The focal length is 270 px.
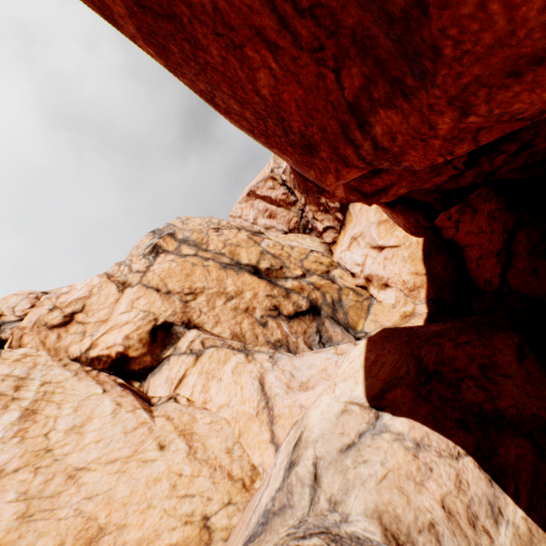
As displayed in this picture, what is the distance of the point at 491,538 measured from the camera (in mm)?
3594

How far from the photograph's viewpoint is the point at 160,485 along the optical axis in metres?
8.09

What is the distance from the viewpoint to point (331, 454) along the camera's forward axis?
4.23m

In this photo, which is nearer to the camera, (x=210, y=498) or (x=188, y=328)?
(x=210, y=498)

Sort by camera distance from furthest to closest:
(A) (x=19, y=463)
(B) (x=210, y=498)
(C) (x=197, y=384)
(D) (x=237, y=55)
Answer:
(C) (x=197, y=384), (A) (x=19, y=463), (B) (x=210, y=498), (D) (x=237, y=55)

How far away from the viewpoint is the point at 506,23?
1.21m

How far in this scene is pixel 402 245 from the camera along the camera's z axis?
19500 millimetres

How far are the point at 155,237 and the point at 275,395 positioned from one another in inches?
680

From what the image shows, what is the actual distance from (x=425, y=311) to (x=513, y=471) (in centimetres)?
1562

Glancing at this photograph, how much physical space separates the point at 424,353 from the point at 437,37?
4.55m

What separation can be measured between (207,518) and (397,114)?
32.3 ft

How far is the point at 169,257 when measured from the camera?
66.5 feet

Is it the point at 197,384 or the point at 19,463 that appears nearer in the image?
the point at 19,463

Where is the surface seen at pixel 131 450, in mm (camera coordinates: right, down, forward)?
(-4699, 5892, 9086)

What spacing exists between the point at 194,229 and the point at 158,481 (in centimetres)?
1782

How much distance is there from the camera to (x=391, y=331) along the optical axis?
5469mm

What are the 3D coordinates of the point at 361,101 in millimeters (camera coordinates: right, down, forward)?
(757, -1473, 2340)

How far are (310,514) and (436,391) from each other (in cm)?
268

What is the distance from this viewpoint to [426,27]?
53.9 inches

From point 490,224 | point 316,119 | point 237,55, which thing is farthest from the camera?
point 490,224

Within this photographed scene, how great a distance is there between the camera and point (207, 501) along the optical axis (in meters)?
7.75

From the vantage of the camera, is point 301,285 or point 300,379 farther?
point 301,285

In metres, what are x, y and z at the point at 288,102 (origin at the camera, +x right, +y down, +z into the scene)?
(0.15, -1.64, 2.63)
